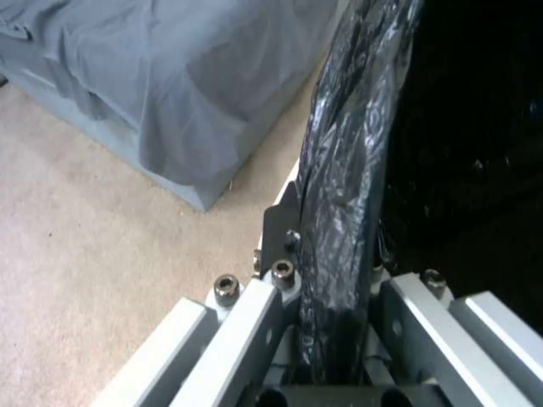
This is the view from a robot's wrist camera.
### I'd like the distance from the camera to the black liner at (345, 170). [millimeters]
96 mm.

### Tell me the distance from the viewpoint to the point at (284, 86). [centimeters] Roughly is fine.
62 cm.

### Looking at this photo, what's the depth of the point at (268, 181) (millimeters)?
630 mm.

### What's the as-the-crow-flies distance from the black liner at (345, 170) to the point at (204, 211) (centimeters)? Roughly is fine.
55 cm.

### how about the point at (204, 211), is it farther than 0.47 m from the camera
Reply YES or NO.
YES.

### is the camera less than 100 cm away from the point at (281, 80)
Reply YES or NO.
YES.

